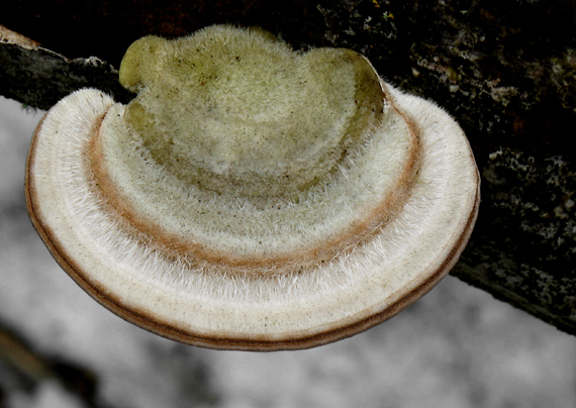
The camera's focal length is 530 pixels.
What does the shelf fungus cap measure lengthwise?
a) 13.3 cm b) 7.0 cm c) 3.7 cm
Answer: b)
